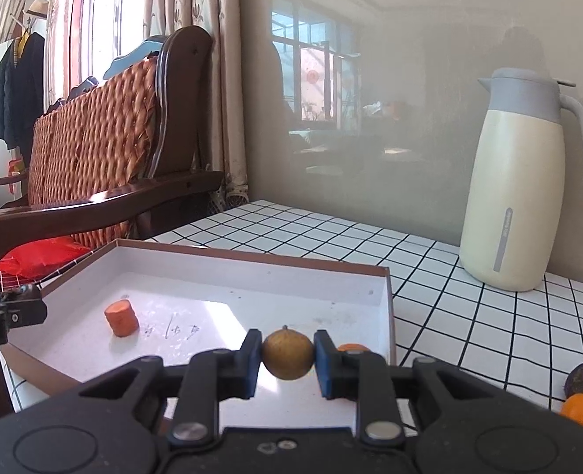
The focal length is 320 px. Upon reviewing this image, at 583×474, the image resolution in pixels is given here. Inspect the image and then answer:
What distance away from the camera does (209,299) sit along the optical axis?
0.34 metres

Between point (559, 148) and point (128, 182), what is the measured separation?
74.4 centimetres

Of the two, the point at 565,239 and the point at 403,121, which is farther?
the point at 403,121

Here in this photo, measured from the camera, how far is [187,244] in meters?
0.49

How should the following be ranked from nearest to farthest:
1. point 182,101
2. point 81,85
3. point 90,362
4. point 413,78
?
point 90,362 < point 413,78 < point 182,101 < point 81,85

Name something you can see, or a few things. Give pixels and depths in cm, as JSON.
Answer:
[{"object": "small tan round fruit", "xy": [287, 355], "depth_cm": 12.2}, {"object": "checked table", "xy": [472, 312], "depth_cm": 31.3}, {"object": "cream thermos jug", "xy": [516, 189], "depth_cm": 31.2}]

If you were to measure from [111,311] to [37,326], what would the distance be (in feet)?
0.31

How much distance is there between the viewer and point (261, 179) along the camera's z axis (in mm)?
739

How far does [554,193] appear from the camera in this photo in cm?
29.8

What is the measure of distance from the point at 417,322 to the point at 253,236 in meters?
0.30

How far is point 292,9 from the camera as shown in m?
0.56

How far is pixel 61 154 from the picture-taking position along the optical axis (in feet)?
3.34

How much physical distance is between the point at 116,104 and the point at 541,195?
887mm

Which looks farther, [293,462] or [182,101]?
[182,101]

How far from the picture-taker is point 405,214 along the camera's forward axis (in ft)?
1.81

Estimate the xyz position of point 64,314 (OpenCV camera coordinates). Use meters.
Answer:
(-0.249, 0.080, 0.290)

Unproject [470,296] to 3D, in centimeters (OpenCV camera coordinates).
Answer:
(21.3, 6.7, 34.5)

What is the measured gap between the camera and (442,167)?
0.49 meters
